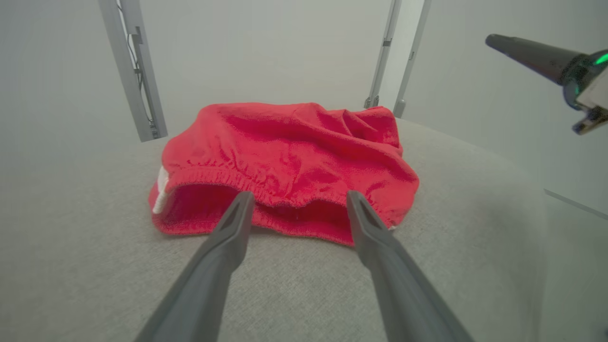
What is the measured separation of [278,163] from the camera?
0.767ft

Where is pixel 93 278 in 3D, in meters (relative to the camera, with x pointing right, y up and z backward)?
(-0.137, -0.074, -0.149)

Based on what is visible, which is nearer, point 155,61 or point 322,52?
point 155,61

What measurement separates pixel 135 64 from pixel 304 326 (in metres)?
0.599

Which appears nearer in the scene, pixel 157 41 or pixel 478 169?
pixel 478 169

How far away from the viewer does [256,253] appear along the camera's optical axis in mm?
177

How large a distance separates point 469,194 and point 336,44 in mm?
756

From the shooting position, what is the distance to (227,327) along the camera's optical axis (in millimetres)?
135

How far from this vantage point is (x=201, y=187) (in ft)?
0.598

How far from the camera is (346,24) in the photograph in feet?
2.801

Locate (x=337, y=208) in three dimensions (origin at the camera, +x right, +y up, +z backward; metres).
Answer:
(0.028, -0.036, -0.194)

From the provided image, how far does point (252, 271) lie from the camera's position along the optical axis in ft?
0.541

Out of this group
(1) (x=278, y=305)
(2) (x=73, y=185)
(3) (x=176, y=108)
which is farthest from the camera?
(3) (x=176, y=108)

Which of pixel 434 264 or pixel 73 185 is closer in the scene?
pixel 434 264

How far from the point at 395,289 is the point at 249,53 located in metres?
0.713

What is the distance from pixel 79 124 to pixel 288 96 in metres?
0.563

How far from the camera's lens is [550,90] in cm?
70.9

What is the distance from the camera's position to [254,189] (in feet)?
0.588

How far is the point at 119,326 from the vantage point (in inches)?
5.02

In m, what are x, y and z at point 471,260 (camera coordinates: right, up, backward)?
(0.151, -0.085, -0.206)

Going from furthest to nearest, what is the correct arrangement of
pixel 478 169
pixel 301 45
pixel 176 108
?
pixel 301 45 → pixel 176 108 → pixel 478 169

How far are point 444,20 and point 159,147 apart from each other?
3.502 feet

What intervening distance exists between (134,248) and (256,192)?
0.098 m
